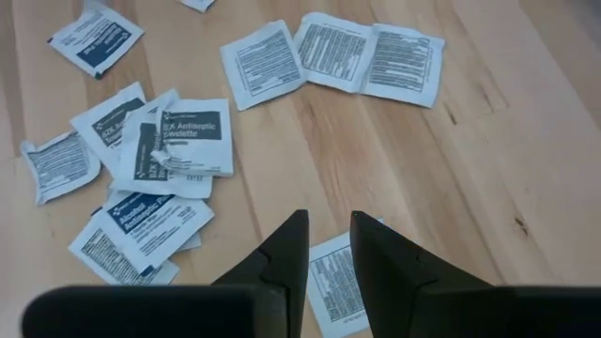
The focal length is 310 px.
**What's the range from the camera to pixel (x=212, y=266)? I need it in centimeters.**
17.9 cm, roughly.

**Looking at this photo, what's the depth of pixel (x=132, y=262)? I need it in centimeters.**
I'd say 16.8 cm.

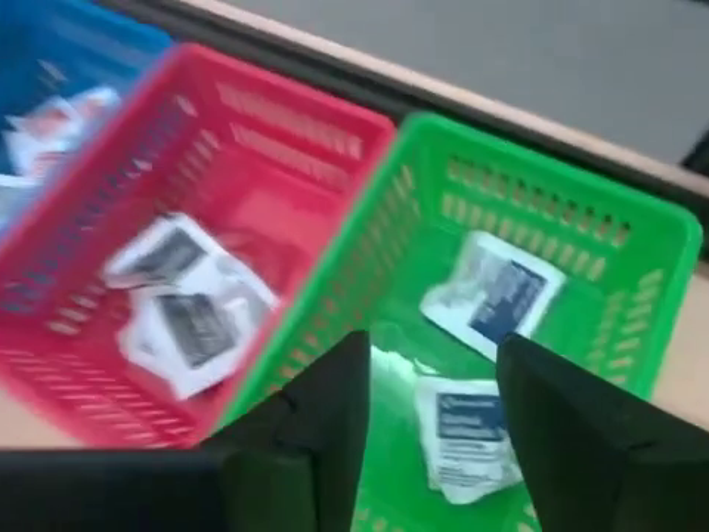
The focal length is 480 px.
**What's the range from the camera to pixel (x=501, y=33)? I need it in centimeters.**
139.1 cm, roughly.

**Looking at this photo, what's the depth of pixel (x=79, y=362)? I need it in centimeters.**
I'd say 21.0 cm.

